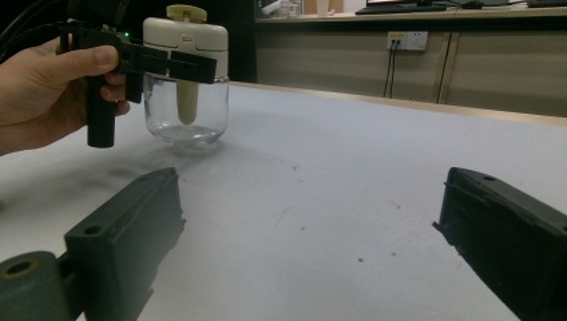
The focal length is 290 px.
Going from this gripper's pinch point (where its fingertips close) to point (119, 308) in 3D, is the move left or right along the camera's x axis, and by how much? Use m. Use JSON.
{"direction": "left", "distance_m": 0.044}

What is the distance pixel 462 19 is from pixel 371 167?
4.316 ft

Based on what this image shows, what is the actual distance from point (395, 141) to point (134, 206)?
1.000 ft

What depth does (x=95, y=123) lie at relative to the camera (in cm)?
27.9

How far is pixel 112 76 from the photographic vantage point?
26.2cm

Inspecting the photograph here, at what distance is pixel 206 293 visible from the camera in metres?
0.168

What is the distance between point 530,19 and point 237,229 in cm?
147.5

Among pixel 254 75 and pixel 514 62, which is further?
pixel 254 75

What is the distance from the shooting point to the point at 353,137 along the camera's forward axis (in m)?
0.342

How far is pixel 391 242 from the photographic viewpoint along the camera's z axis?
0.633 ft

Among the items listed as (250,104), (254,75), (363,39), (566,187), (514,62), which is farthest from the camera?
(254,75)

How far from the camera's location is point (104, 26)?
0.251m

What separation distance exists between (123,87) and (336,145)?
8.74 inches

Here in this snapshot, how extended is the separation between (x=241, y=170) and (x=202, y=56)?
111mm

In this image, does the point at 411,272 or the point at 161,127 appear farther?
the point at 161,127

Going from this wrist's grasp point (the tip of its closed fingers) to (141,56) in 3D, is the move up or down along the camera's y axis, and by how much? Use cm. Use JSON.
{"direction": "up", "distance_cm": 8.8}

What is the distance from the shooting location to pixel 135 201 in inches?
2.80

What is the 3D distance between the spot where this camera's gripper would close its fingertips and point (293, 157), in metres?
0.195

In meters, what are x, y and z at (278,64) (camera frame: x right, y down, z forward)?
(-0.025, -0.568, 1.732)

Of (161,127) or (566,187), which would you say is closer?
(566,187)

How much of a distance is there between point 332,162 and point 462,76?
4.394 feet

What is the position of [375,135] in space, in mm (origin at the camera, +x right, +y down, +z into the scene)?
(108, -29, 341)

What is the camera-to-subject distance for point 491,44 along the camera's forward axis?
121.9cm

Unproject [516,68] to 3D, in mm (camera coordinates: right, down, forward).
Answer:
(979, -382, 1207)

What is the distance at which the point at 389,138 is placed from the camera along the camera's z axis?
334 millimetres

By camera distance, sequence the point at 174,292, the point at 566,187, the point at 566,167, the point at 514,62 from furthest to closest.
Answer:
the point at 514,62
the point at 566,167
the point at 566,187
the point at 174,292

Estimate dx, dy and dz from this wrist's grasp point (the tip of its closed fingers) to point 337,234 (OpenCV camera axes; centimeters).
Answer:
(2.9, 4.6, 9.1)
